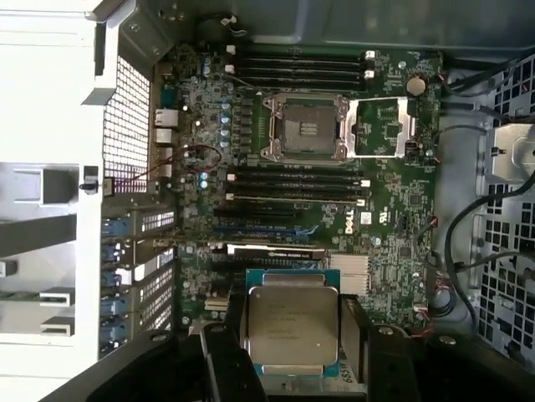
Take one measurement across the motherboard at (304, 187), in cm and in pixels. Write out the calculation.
Actual span: about 29.5 cm
Opposite edges: (166, 187), (433, 187)
Apparent span = 433 - 166 = 267 px
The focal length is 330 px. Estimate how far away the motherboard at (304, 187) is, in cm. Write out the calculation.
Depth = focal length * actual span / apparent span = 330 * 29.5 / 267 = 36.5 cm
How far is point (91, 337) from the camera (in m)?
0.224
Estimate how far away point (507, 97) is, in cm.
34.6
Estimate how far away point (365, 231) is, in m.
0.369
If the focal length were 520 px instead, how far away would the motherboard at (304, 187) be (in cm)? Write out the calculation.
Depth = focal length * actual span / apparent span = 520 * 29.5 / 267 = 57.5 cm
